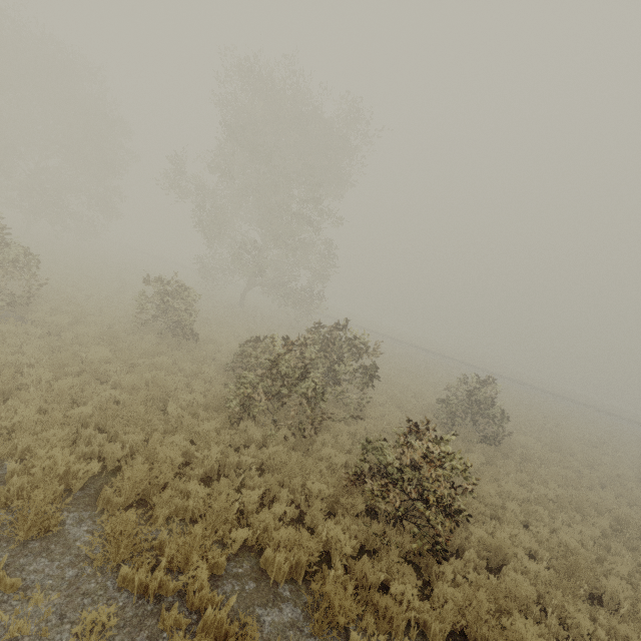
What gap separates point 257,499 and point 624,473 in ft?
58.8

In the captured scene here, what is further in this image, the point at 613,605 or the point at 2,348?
the point at 2,348

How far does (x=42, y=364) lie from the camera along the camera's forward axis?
8.68 meters

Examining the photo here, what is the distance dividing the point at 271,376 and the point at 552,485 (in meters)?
10.5

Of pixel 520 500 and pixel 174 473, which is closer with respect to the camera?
pixel 174 473

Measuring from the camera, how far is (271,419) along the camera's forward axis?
388 inches

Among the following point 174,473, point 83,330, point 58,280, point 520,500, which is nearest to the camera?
point 174,473

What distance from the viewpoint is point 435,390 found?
21.6 metres

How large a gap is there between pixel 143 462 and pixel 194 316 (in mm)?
8300

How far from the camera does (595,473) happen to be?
47.0ft

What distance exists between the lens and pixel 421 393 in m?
18.3

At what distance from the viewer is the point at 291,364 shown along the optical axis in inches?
349

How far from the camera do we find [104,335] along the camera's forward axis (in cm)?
1197

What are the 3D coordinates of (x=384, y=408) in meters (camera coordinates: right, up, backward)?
(2.91, -4.01, -14.66)

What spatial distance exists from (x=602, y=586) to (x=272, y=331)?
1930cm

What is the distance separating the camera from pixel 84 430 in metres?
6.65

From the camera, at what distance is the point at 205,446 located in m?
7.35

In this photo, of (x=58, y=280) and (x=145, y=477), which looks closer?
(x=145, y=477)

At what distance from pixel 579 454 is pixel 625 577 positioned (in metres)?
10.3

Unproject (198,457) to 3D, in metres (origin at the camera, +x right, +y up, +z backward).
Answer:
(-2.67, -2.99, -7.02)

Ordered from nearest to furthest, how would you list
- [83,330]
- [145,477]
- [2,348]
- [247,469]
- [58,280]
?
[145,477] < [247,469] < [2,348] < [83,330] < [58,280]
